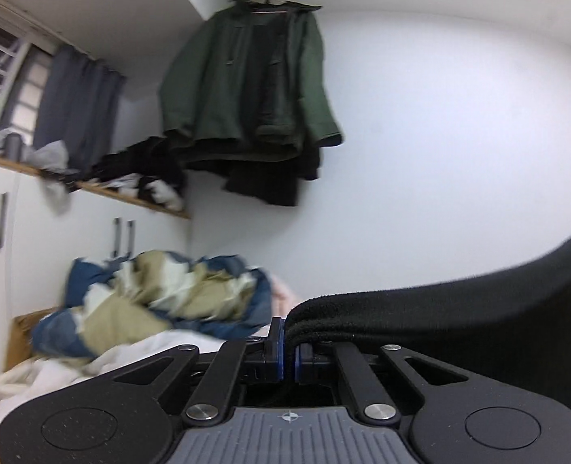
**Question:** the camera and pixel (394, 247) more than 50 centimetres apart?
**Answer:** yes

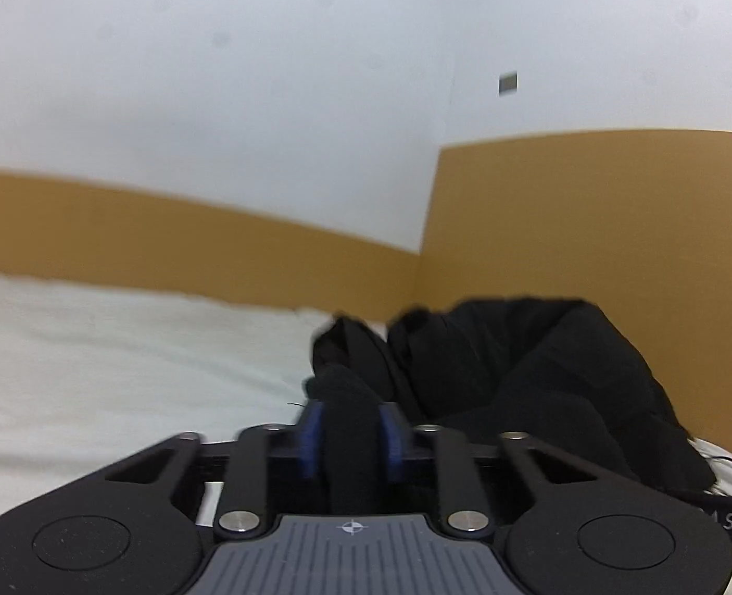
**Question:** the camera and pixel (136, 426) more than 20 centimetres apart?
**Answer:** yes

